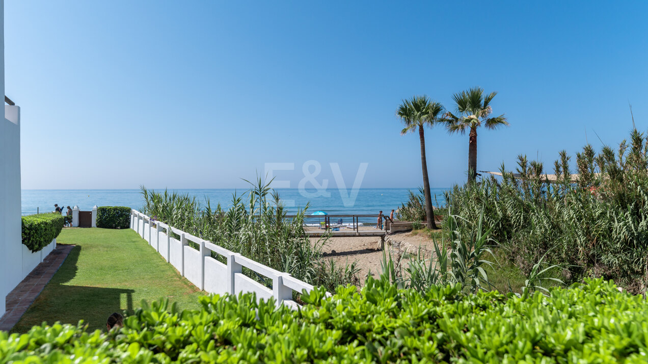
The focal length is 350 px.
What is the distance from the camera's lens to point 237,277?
545cm

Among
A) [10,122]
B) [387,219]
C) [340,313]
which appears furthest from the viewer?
[387,219]

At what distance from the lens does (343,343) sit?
176cm

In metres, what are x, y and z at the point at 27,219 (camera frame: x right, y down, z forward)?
(-6.88, 0.87, 8.24)

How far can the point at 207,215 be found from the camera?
10.1 metres

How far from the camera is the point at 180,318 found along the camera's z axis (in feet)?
6.11

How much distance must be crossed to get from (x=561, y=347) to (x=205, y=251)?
6.35 meters

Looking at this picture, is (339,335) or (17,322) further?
(17,322)

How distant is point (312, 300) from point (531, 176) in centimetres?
1027

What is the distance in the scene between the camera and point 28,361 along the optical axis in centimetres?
129

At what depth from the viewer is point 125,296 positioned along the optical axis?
6371 millimetres

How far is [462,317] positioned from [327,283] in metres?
4.54

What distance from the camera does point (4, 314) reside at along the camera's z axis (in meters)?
5.22

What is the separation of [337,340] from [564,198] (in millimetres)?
8035

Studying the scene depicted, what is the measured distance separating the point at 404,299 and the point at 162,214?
12.9m

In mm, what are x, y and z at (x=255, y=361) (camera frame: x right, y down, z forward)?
(-271, 714, 1415)

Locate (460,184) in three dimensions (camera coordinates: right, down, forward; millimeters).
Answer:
(4994, 103, 13008)

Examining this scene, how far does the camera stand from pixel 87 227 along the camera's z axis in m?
19.6

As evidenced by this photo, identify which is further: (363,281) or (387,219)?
(387,219)

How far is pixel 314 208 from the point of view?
71.9 metres

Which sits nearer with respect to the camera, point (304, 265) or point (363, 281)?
point (304, 265)

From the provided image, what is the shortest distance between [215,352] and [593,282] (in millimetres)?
2600

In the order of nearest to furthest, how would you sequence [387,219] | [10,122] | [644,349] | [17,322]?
[644,349]
[17,322]
[10,122]
[387,219]
